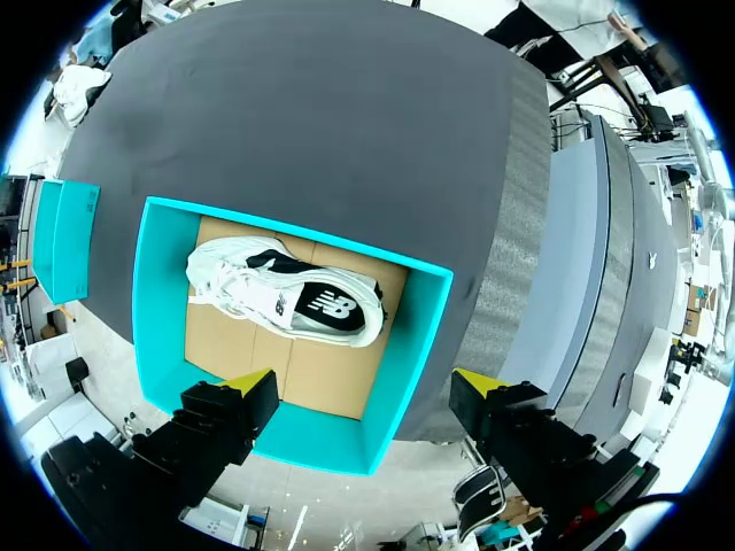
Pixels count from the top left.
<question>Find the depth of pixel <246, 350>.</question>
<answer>36.1 centimeters</answer>
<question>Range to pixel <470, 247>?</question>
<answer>37.3 centimeters</answer>
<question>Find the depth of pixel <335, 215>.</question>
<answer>35.1 centimeters</answer>
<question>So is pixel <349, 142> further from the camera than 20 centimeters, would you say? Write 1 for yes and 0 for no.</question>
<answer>1</answer>
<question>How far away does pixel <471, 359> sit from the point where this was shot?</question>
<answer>40.2 centimeters</answer>
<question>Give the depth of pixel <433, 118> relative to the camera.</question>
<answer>34.1 centimeters</answer>
